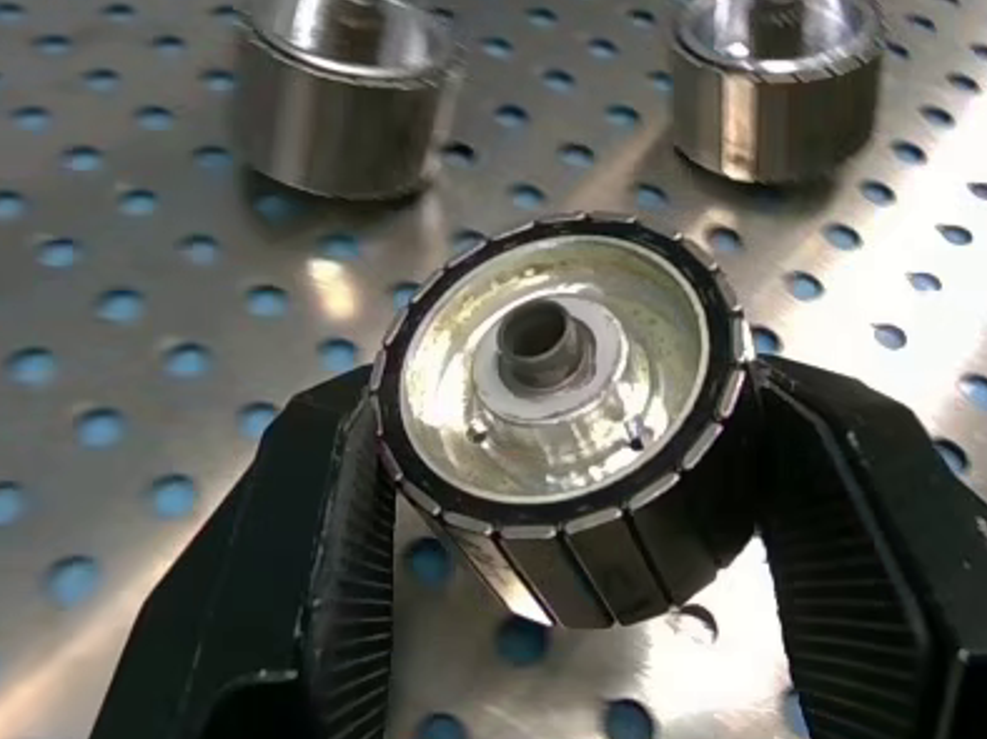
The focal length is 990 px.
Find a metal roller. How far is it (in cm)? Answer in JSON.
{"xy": [777, 56], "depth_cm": 16.8}
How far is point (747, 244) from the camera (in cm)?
16.6
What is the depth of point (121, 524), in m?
0.123
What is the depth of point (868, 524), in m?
0.072
